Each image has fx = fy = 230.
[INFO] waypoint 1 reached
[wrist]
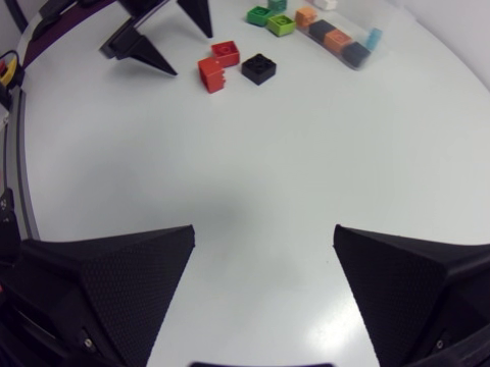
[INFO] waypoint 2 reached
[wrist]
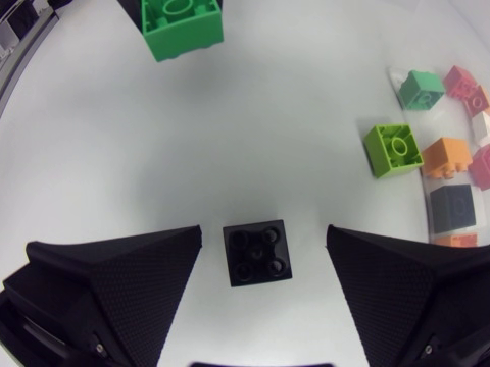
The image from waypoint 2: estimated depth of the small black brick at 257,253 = 4.4 inches
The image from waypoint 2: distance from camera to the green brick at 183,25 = 2.8 inches
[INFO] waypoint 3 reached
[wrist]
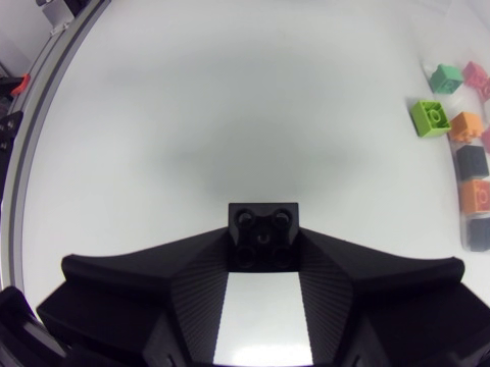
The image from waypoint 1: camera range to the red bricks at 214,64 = 9.6 inches
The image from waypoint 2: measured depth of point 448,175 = 4.3 inches
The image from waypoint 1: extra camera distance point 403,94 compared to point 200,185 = 1.6 inches
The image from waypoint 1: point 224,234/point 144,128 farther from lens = Point 144,128
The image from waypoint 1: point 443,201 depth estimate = 8.4 inches
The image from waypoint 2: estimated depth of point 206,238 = 5.3 inches
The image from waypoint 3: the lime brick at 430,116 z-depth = 6.2 inches
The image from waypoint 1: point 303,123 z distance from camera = 9.9 inches
